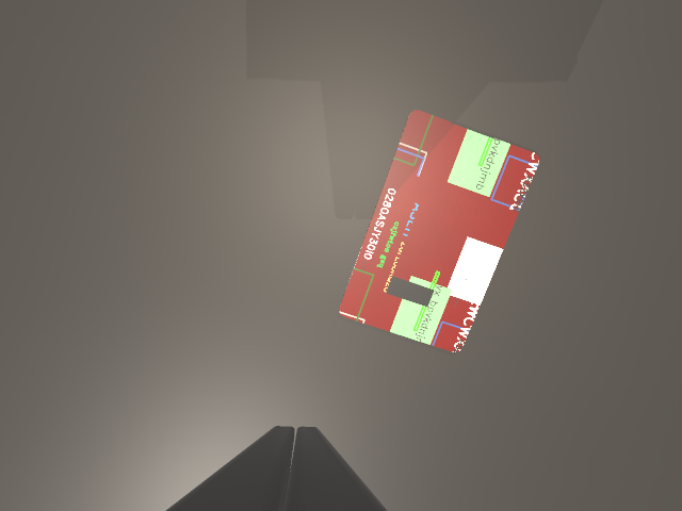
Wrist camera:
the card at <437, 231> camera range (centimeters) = 20.2
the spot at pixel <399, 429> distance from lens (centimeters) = 21.9
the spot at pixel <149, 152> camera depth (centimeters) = 19.4
